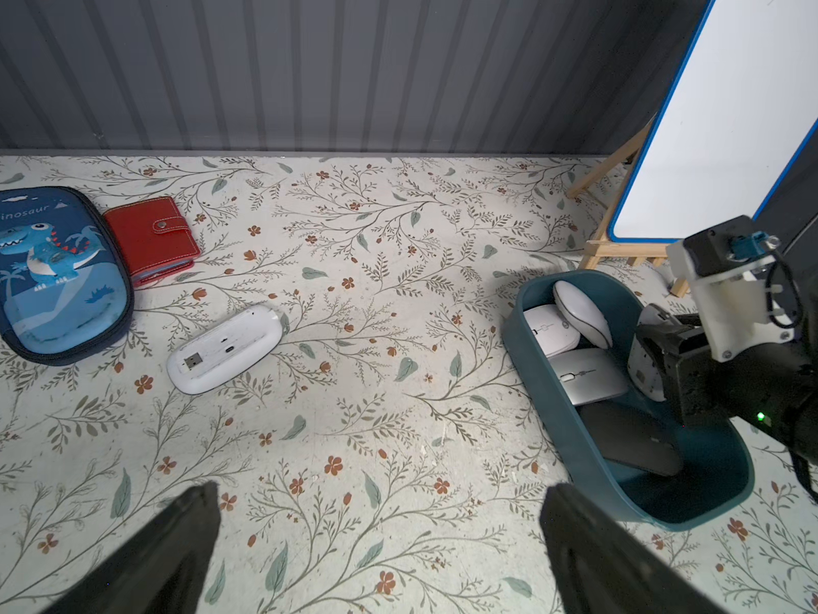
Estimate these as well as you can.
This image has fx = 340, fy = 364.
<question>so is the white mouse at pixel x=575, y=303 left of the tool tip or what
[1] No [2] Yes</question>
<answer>1</answer>
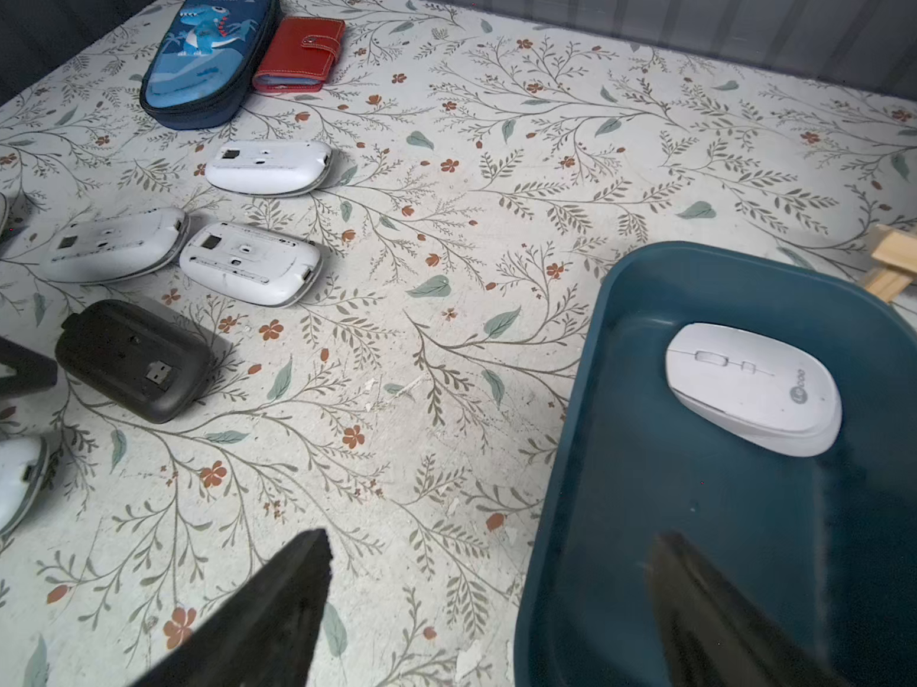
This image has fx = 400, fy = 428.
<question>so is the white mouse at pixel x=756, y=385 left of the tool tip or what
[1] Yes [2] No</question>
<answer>2</answer>
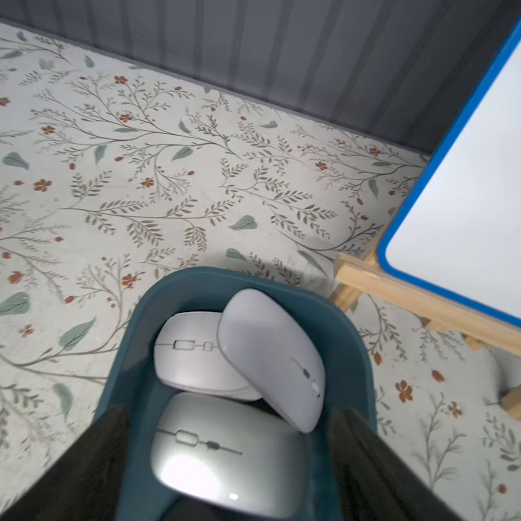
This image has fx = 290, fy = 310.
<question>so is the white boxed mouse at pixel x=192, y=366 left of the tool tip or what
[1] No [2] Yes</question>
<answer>2</answer>
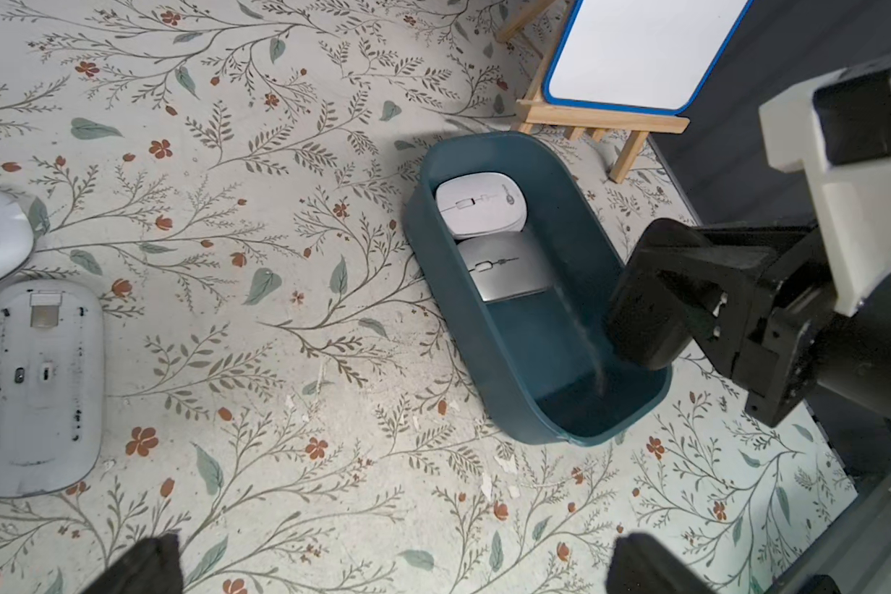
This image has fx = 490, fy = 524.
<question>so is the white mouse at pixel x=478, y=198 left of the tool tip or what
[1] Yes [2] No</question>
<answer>2</answer>
